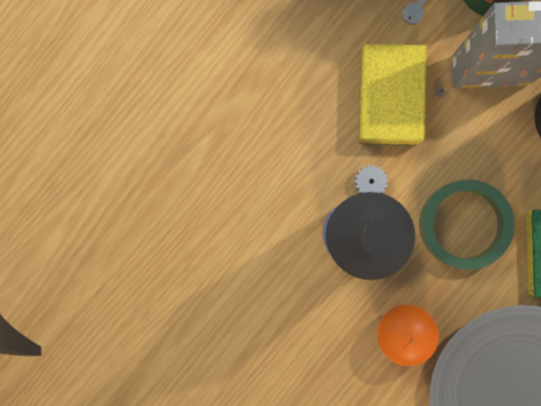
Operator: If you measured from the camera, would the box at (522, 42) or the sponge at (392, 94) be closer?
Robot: The box.
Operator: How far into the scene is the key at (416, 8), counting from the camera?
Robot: Around 73.3 centimeters.
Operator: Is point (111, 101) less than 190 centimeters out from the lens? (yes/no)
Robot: Yes.
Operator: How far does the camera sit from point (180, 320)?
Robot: Around 74.0 centimeters.
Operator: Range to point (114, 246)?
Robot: Around 74.9 centimeters.
